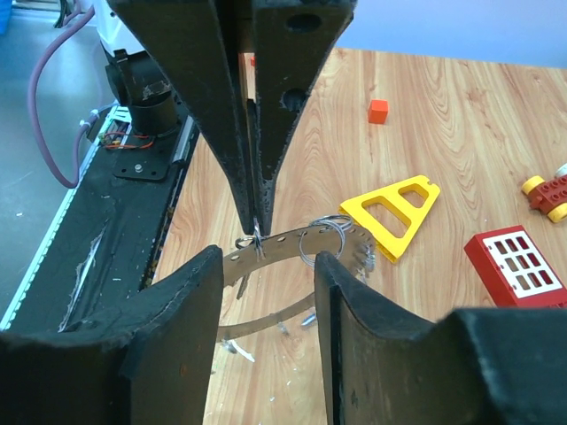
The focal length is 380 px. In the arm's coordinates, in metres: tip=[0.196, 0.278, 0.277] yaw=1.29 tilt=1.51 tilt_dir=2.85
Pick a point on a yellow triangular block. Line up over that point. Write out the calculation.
Yellow triangular block: pixel (387, 197)
Where the gripper would land: (257, 392)
Offset right in the image ≈ 0.155 m
Offset up in the image ≈ 0.226 m
Image right, in the arm's axes = (cos(yaw), sin(yaw)) = (cos(1.29), sin(1.29)) = (0.277, 0.961)
Image up, in the arm's axes = (-sin(yaw), cos(yaw)) = (-0.961, 0.277)
Move = offset right × image right + offset up × image up = 0.155 × (0.277, 0.961) + 0.226 × (-0.961, 0.277) = (-0.174, 0.212) m
Target = tip + move = (0.196, 0.278) + (-0.174, 0.212) = (0.022, 0.490) m
Length of the move = √((-0.174)² + 0.212²) = 0.274 m
Lined up to begin with (within 0.02 m)? 0.274 ≥ 0.02, so no
